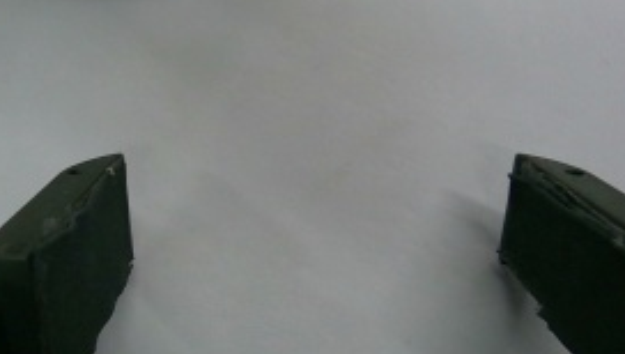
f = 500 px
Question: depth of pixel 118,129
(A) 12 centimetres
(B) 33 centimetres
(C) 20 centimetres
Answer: (A)

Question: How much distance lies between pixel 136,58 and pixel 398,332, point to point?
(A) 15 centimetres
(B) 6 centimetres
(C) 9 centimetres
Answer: (C)

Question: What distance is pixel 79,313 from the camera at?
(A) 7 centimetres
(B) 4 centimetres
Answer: (A)

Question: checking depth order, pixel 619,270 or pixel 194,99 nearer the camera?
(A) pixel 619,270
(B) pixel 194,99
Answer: (A)

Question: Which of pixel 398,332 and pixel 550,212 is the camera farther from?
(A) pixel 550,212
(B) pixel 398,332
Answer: (B)

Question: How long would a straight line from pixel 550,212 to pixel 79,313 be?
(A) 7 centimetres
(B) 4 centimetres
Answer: (A)

